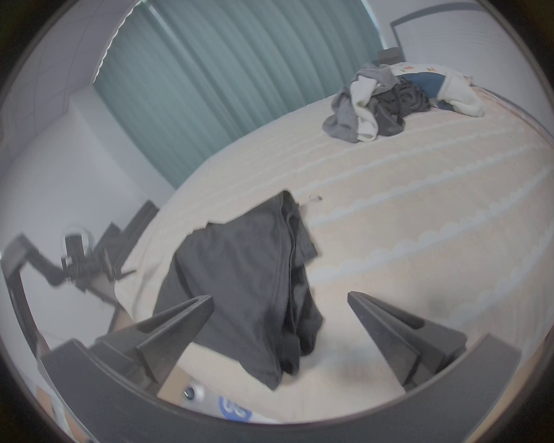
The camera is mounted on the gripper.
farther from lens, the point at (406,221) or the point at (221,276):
The point at (221,276).
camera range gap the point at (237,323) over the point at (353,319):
0.033 metres.
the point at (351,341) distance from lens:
0.093 metres.
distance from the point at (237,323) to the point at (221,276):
0.069 metres.
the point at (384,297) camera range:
0.102 metres.
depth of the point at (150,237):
0.629 metres.
